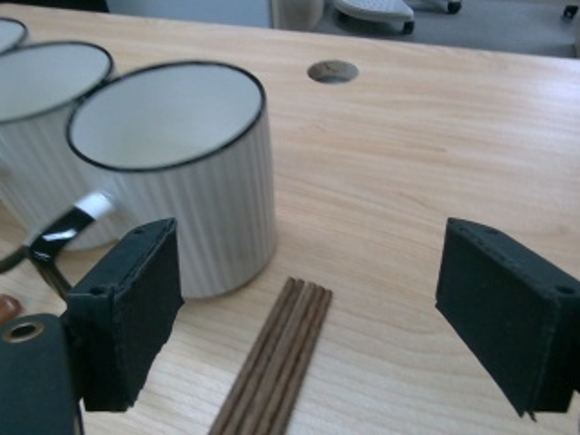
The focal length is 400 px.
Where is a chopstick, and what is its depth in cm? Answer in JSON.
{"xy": [256, 408], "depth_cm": 17.1}
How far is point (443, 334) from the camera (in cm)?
19.4
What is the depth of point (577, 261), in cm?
21.9
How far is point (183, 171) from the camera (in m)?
0.15
